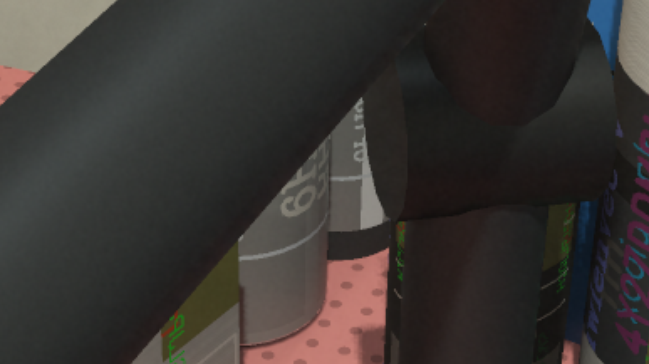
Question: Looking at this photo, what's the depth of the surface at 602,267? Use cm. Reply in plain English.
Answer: Around 61.7 cm.

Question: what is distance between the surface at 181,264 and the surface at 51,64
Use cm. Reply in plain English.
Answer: Best guess: 3.9 cm.

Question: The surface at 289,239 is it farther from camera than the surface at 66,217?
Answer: yes

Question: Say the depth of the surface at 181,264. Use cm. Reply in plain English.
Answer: Roughly 26.1 cm from the viewpoint.

